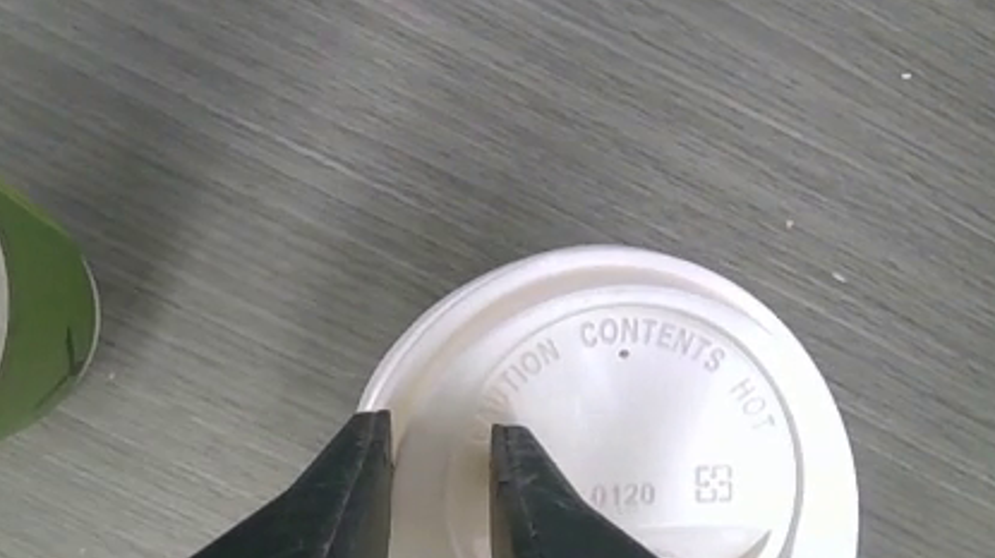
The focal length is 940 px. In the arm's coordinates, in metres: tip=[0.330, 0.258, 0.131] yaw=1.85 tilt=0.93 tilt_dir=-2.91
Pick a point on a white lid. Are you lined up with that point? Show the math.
White lid: pixel (677, 403)
Where the gripper would land if it went straight down: (437, 449)
Offset right in the picture ≈ 0.039 m
Offset up in the picture ≈ 0.008 m
Picture right, in the arm's axes = (cos(yaw), sin(yaw)) = (cos(1.85), sin(1.85)) = (-0.276, 0.961)
Picture up, in the arm's axes = (-sin(yaw), cos(yaw)) = (-0.961, -0.276)
Move = offset right × picture right + offset up × picture up = 0.039 × (-0.276, 0.961) + 0.008 × (-0.961, -0.276) = (-0.018, 0.035) m
Target = tip + move = (0.330, 0.258) + (-0.018, 0.035) = (0.312, 0.293) m
Length of the move = √((-0.018)² + 0.035²) = 0.039 m
Lined up (within 0.02 m)? 0.039 ≥ 0.02, so no
